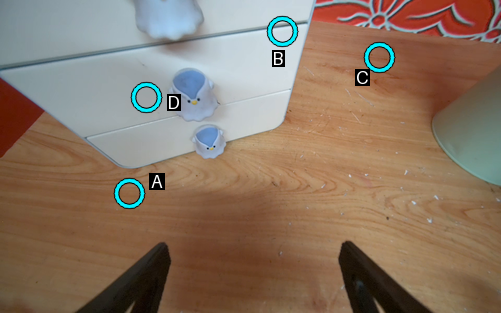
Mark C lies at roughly 11.5 inches from the camera.
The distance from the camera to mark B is 4.5 inches.
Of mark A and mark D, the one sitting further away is mark A.
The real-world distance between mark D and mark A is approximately 3.8 inches.
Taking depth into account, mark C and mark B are 10.6 inches apart.
